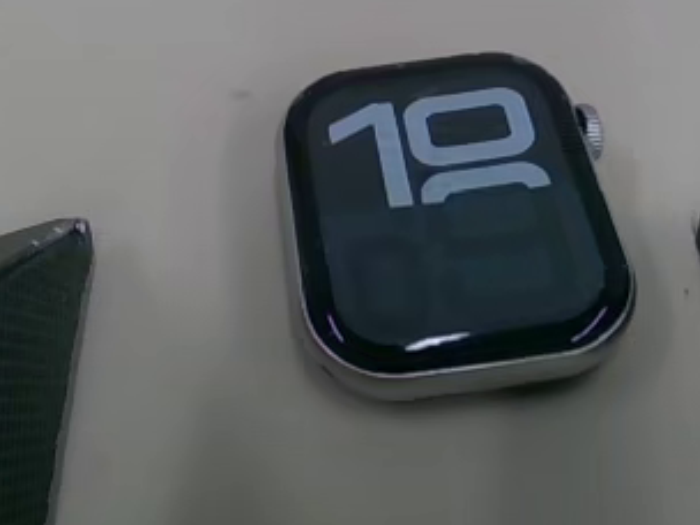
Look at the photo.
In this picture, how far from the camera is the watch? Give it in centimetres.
8.9 cm

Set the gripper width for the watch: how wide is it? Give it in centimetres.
3.3 cm

